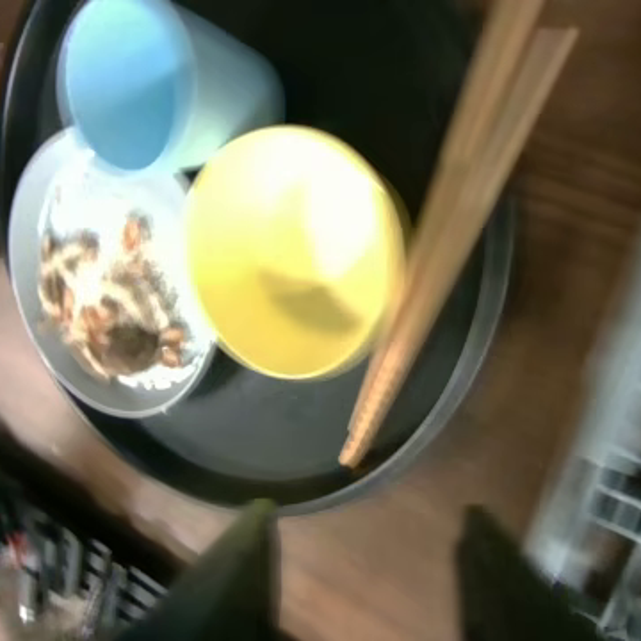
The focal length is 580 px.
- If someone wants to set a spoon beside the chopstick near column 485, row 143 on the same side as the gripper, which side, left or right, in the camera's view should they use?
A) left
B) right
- A
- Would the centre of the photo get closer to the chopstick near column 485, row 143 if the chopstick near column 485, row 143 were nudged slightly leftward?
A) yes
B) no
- A
